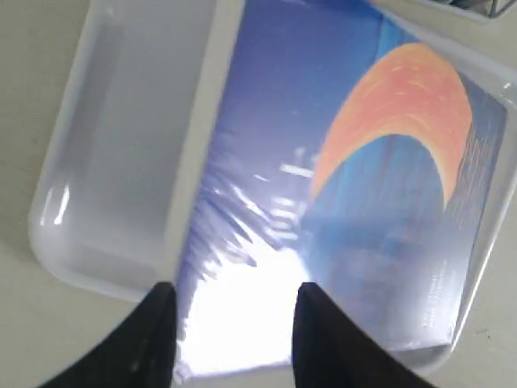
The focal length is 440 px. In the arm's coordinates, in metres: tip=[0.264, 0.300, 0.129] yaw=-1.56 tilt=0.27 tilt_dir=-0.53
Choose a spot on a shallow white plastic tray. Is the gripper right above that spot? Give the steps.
Shallow white plastic tray: at (115, 193)
Going straight down, the gripper lands at: (202, 223)
Error right in the image ≈ -0.048 m
Error up in the image ≈ 0.018 m
Image right, in the arm's axes = (cos(yaw), sin(yaw)) = (cos(-1.56), sin(-1.56)) = (0.011, -1.000)
Image up, in the arm's axes = (-sin(yaw), cos(yaw)) = (1.000, 0.011)
Move = error right * image right + error up * image up = -0.048 * (0.011, -1.000) + 0.018 * (1.000, 0.011) = (0.017, 0.048) m
New position = tip + move = (0.264, 0.300) + (0.017, 0.048) = (0.281, 0.348) m
Distance to move = sqrt(0.017^2 + 0.048^2) = 0.051 m
Lined up (within 0.02 m)? 0.051 >= 0.02, so no
